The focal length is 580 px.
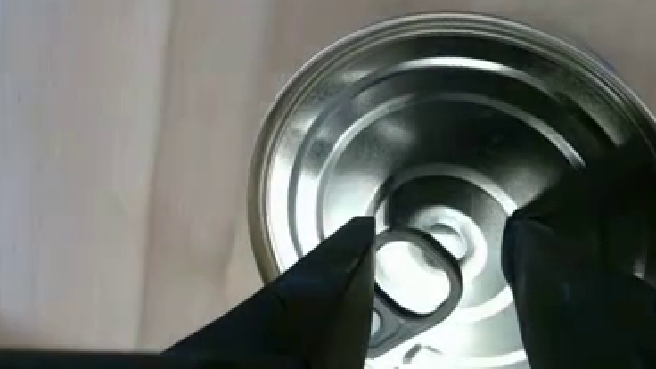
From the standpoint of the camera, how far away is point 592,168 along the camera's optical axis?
0.345ft

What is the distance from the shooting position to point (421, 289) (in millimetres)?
117

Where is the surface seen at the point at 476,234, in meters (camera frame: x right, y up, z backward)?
(0.030, -0.010, -0.114)

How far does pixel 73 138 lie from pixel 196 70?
0.05 metres

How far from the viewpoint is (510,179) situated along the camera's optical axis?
0.360ft

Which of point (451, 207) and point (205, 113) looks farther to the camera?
point (205, 113)

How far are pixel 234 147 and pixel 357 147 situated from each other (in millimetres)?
48

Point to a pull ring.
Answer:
(393, 323)

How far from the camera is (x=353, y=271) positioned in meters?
0.08

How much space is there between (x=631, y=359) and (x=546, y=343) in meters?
0.03

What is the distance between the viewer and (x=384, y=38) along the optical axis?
11.3 cm

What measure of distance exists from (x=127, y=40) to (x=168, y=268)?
0.229 ft

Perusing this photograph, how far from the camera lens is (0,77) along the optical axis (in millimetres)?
179

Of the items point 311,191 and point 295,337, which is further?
point 311,191

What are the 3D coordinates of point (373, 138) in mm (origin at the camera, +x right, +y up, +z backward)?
(10, 10, -118)

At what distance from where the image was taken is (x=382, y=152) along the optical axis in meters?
0.12

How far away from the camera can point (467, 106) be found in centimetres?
10.9

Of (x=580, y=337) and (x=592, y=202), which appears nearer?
(x=580, y=337)
